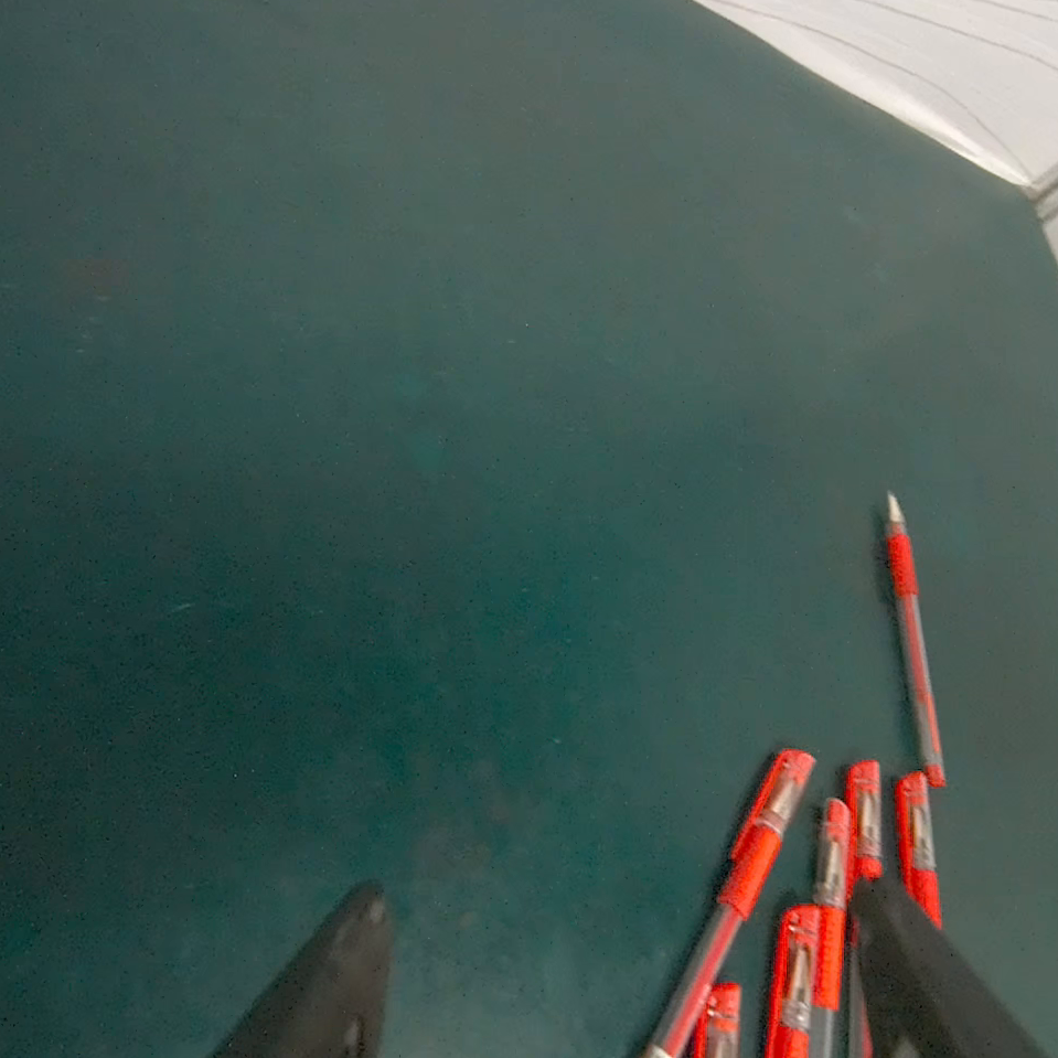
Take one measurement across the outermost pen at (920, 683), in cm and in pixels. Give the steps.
Actual size: about 13.3 cm
Edges: (891, 494), (936, 786)
Size in the image = sqrt((936 - 891)^2 + (786 - 494)^2) = 295 px
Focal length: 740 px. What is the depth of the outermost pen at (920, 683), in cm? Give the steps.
Distance = focal length * actual size / size in the image = 740 * 13.3 / 295 = 33.4 cm
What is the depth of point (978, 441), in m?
0.465
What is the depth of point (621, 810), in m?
0.241
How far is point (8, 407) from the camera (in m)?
0.188
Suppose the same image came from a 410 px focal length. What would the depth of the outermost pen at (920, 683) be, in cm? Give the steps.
Distance = focal length * actual size / size in the image = 410 * 13.3 / 295 = 18.5 cm
